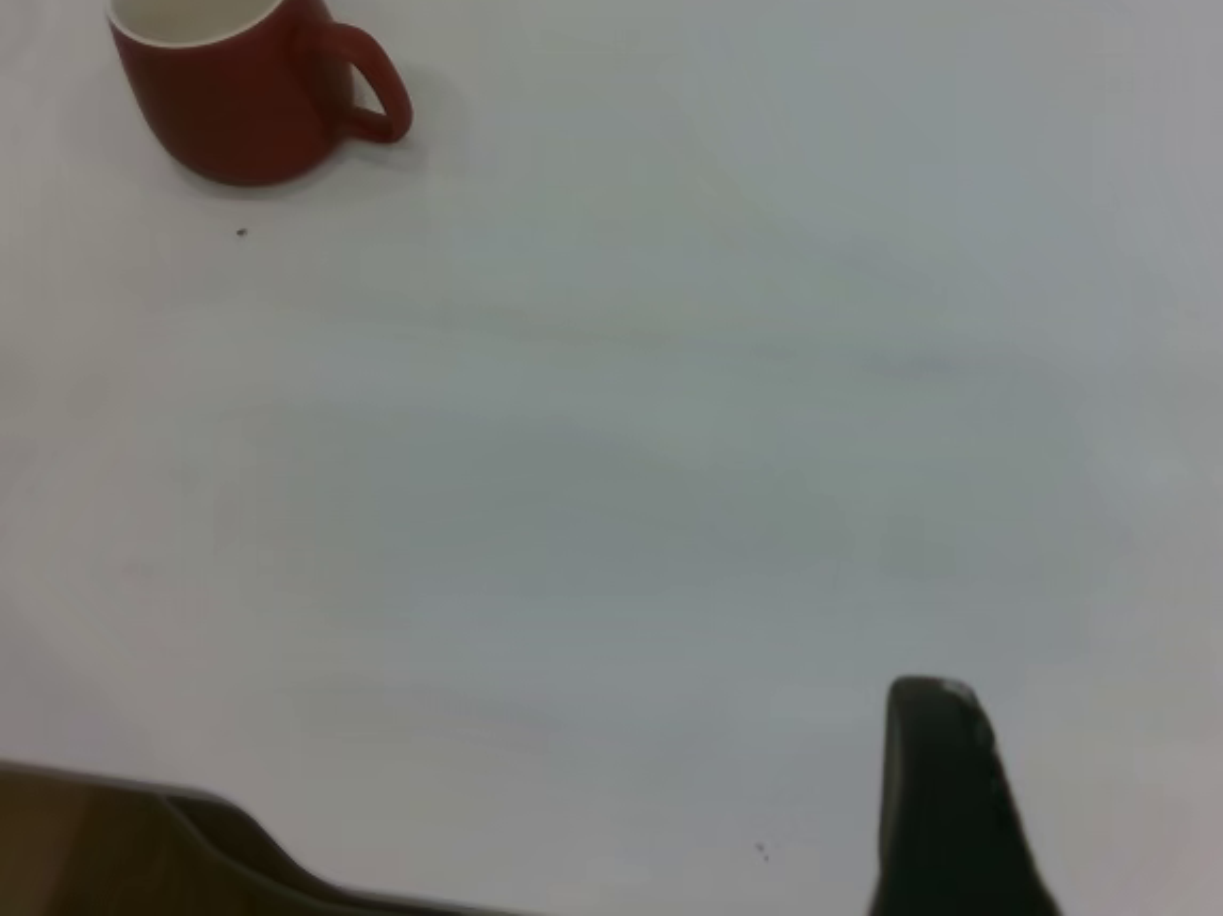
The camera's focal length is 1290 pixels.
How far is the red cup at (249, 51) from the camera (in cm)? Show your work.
Real span ≈ 9.1 cm
Edge pixels: (142, 106), (327, 13)
Span in the image = sqrt((327 - 142)^2 + (106 - 13)^2) = 207 px
Distance = focal length * real span / span in the image = 1290 * 9.1 / 207 = 56.7 cm
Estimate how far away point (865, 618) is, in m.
0.492
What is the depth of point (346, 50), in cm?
55.2
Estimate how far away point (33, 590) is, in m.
0.511
